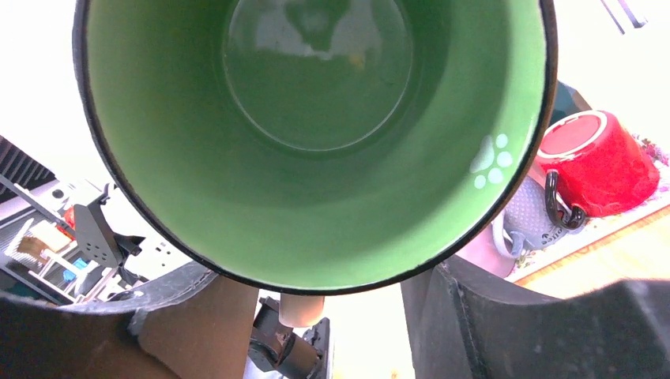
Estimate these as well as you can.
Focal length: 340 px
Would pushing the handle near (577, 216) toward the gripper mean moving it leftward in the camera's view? yes
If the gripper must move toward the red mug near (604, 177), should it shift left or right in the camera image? right
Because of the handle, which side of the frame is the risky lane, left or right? right
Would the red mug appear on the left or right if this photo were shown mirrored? left
